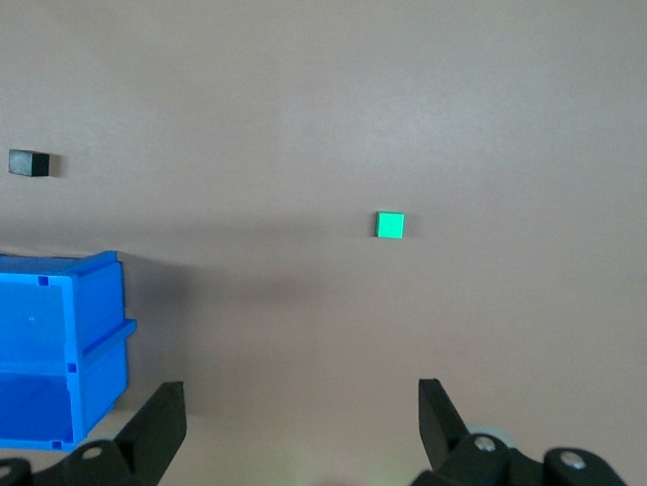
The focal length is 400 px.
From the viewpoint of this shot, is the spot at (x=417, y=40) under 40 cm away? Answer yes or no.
no
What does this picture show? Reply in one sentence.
A plain grey-beige surface holds a small green cube, a small black cube and a blue bin, with two black gripper fingers reaching in from the bottom edge.
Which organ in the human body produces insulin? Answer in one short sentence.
The pancreas produces insulin.
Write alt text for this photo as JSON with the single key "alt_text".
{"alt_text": "View from a gripper of a blue bin, a green cube and a black cube on a plain grey-beige surface"}
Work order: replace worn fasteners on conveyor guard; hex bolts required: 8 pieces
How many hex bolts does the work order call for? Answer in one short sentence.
The work order calls for 8 hex bolts.
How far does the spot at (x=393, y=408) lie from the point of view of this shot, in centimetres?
66.4
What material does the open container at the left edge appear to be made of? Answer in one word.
Plastic
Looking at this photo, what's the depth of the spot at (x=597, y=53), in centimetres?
54.3
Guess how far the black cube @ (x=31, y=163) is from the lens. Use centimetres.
59.7
